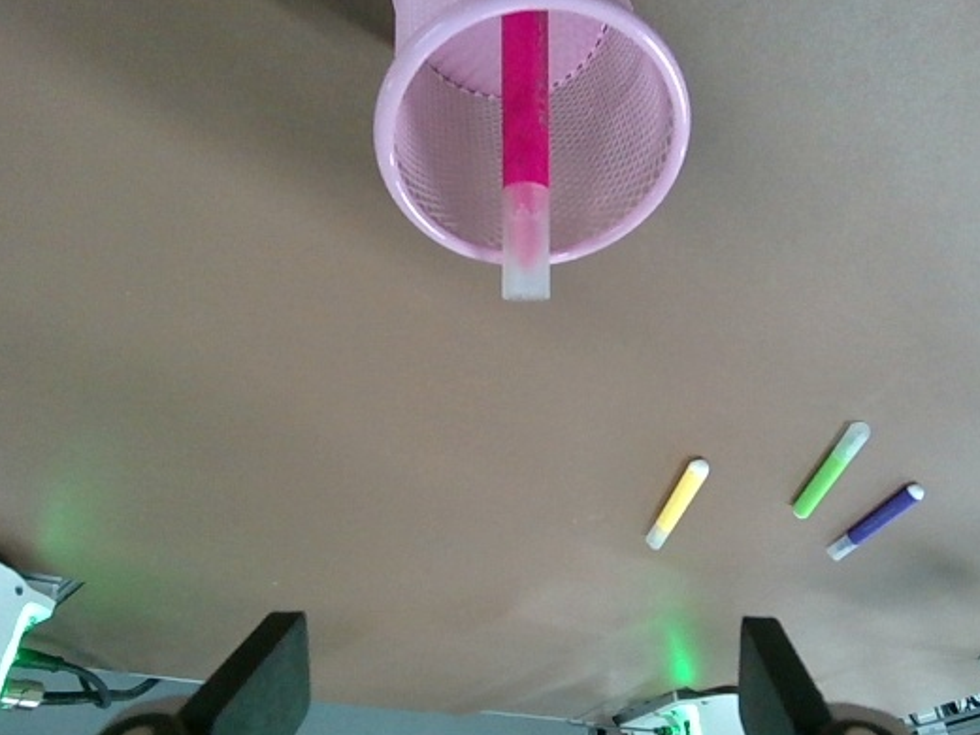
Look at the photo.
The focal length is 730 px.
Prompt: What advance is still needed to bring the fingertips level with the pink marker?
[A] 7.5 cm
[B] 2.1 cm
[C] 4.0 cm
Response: A

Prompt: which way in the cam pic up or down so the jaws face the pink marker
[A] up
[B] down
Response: A

